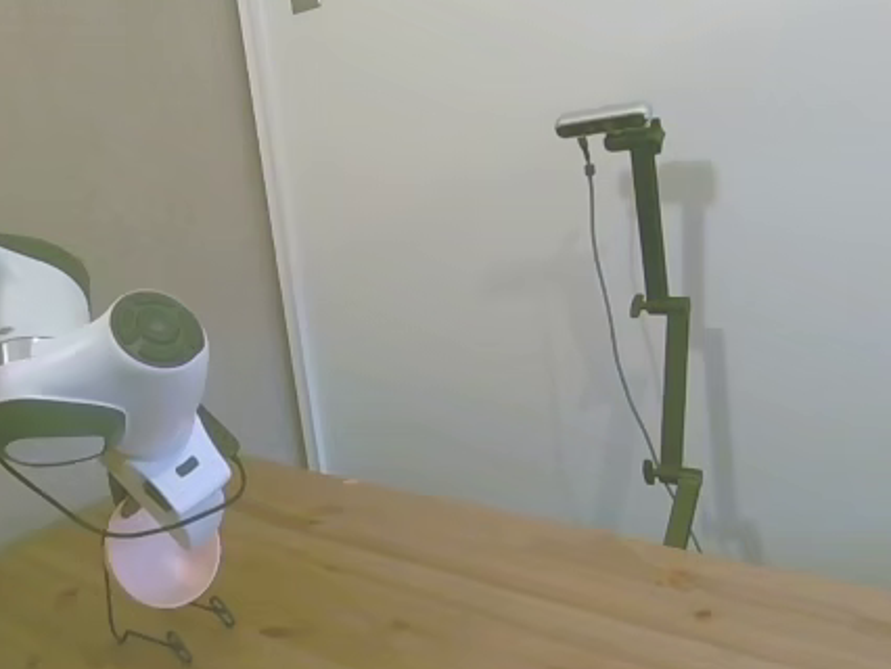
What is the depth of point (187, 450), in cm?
70.8
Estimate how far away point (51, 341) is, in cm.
59.4
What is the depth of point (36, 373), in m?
0.582
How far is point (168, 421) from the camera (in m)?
0.636
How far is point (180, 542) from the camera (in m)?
0.757
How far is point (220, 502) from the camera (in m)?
0.737
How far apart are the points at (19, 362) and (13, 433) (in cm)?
5.0
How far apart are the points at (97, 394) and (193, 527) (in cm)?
18.2
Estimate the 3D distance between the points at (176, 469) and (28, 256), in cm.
21.1
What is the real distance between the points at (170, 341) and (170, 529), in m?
0.239
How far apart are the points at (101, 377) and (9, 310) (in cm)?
9.2
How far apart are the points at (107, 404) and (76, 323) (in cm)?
7.6
